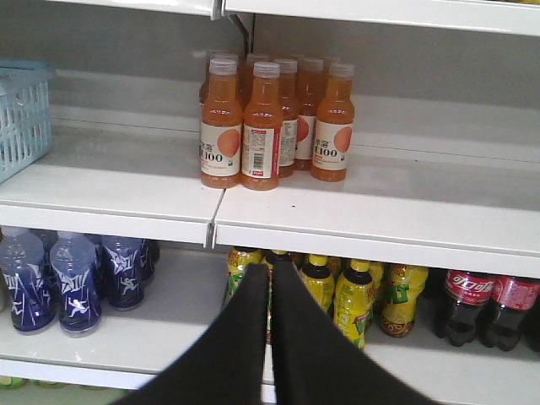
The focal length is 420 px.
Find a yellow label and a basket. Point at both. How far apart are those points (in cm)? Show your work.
Yellow label: pixel (353, 301), depth ≈ 69.3 cm
Basket: pixel (25, 121), depth ≈ 66.6 cm
Difference in the image plane ≈ 60.0 cm
Depth difference = 69.3 − 66.6 = 2.7 cm
Straight-line distance = √(difference in the image plane² + depth difference²) = √(60.0² + 2.7²) = 60.1 cm
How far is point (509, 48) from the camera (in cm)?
77.6
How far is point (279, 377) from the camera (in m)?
0.09
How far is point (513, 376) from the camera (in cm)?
75.0
